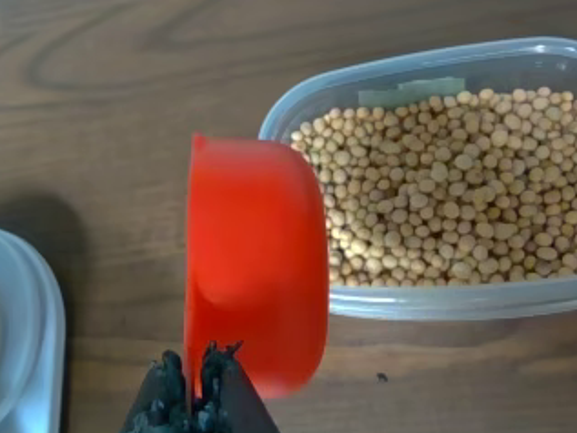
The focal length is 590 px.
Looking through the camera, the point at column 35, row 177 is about 395 millimetres away.
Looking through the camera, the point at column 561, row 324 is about 304 millimetres away.
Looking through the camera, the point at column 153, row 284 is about 348 millimetres away.
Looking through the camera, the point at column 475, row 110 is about 294 millimetres away.
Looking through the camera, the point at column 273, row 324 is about 112 millimetres away.
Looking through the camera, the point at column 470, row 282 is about 267 millimetres away.
